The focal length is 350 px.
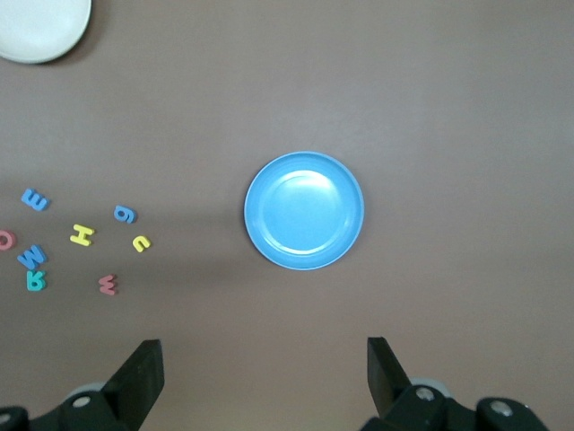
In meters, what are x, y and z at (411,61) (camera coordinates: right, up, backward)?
(0.204, 0.259, -0.574)

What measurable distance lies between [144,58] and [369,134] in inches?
15.22

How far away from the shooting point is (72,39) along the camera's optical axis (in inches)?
20.94

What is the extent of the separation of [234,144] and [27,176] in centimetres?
34.7

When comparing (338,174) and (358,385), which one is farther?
(358,385)

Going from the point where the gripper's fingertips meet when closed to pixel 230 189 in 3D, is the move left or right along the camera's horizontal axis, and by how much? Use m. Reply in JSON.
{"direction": "left", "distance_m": 0.089}

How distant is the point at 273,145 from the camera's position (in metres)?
0.58

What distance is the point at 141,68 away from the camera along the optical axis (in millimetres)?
557

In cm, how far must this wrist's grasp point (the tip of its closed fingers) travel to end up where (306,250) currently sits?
43.8

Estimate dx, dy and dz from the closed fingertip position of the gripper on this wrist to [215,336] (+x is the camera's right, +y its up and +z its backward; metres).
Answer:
(-0.120, -0.154, -0.456)

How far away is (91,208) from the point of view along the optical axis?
1.909 feet

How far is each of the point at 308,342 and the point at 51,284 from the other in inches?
18.14

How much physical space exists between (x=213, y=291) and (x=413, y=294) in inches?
14.07

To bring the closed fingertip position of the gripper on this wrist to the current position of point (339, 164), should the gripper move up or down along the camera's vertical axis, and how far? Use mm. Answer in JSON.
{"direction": "up", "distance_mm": 145}

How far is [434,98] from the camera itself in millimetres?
584

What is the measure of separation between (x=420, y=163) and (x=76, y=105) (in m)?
0.58

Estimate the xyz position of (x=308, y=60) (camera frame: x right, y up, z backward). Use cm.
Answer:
(3.2, 25.6, -56.7)

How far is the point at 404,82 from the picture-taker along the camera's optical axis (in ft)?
1.90

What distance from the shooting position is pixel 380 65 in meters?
0.57

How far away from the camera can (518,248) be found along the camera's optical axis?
0.62 metres

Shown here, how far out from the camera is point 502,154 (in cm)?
60.1

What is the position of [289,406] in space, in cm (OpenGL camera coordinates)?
(0.1, -35.3, -64.3)

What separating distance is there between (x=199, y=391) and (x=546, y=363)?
658 millimetres
